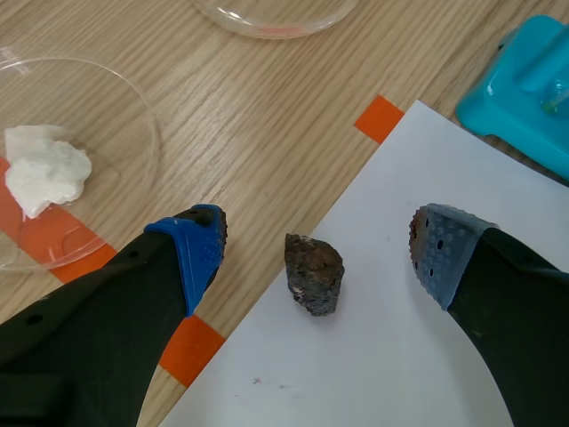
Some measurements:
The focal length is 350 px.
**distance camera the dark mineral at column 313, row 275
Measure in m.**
The dark mineral at column 313, row 275 sits about 0.107 metres away.

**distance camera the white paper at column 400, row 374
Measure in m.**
The white paper at column 400, row 374 sits about 0.120 metres away.

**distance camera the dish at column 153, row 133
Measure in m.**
The dish at column 153, row 133 sits about 0.141 metres away.

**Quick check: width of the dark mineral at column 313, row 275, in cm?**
1.8 centimetres, roughly.

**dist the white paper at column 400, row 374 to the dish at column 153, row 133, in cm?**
That's roughly 13.0 centimetres.

